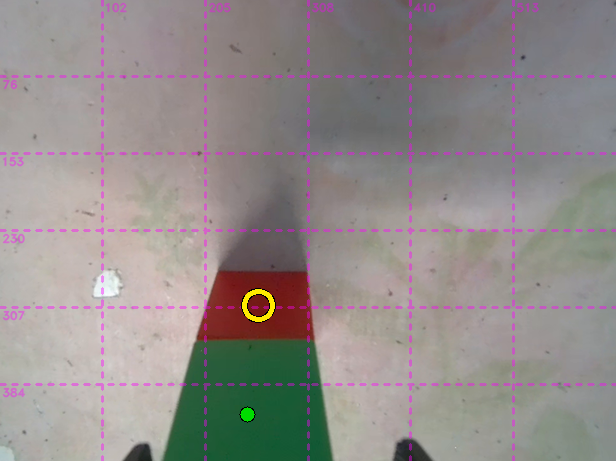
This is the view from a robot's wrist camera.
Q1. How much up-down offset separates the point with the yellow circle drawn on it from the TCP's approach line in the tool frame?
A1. Up: 0.9 centimeters

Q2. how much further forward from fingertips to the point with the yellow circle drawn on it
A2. ~4.0 centimeters

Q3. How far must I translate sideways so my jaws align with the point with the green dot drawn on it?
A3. Left: 0.4 centimeters

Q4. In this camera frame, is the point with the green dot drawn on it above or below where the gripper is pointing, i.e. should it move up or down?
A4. Up

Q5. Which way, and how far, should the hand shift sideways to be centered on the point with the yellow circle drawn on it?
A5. Left: 0.3 centimeters

